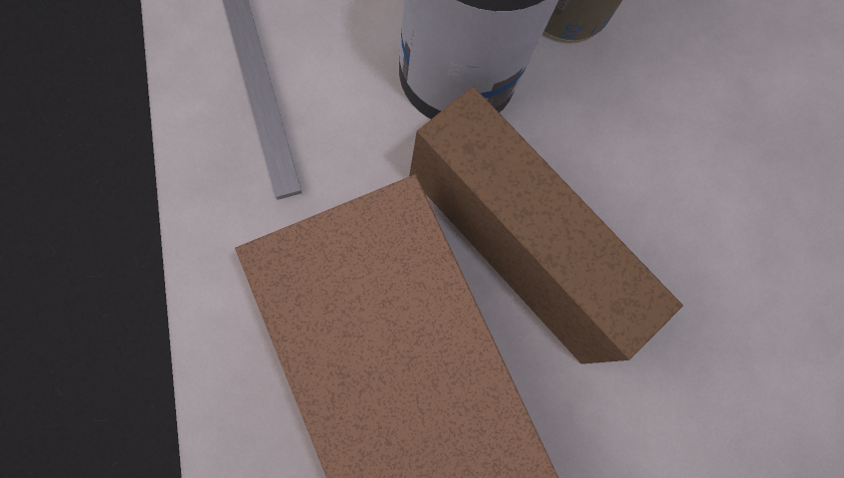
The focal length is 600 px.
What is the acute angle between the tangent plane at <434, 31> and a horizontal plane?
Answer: 90 degrees
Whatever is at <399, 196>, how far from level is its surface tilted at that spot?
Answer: 0 degrees
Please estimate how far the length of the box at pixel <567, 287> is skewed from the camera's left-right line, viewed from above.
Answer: 48 degrees
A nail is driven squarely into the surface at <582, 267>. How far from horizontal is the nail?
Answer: 90 degrees
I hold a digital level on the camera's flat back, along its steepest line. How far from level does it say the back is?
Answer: 14 degrees
